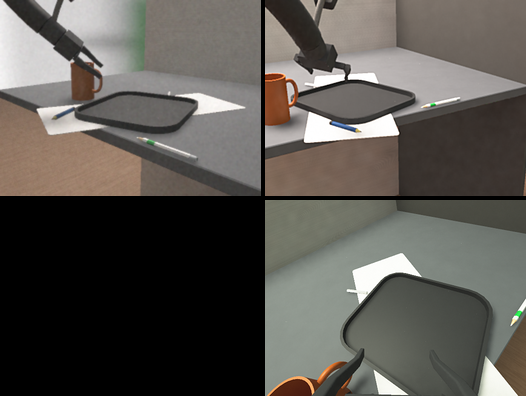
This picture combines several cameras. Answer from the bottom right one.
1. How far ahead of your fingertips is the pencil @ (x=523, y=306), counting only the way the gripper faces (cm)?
12 centimeters
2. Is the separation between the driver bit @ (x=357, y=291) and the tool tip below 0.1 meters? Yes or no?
no
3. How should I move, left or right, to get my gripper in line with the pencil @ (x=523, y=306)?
right
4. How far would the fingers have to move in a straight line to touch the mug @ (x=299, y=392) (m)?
0.16 meters
